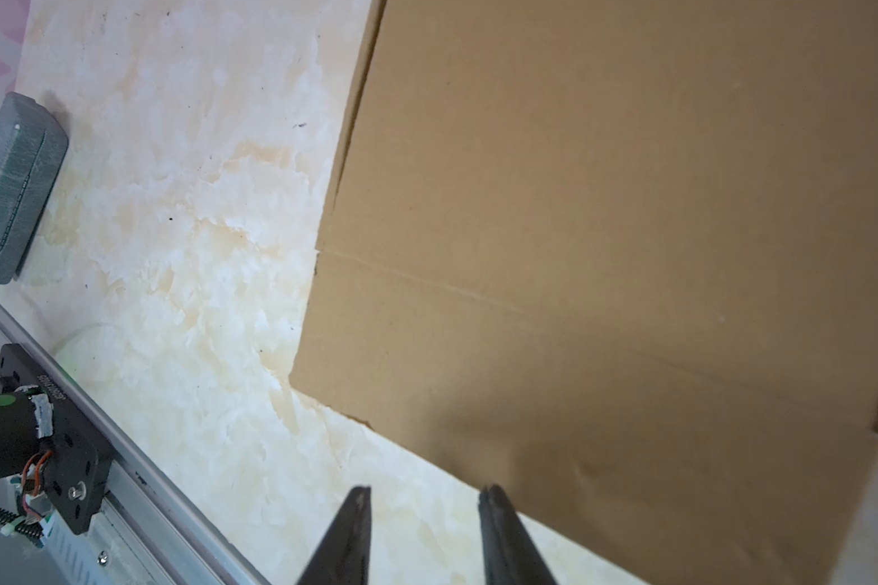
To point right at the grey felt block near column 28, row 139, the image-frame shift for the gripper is up.
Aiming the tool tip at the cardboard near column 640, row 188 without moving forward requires five centimetres to the right and seven centimetres up.
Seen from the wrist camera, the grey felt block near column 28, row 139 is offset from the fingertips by thirty-three centimetres to the left.
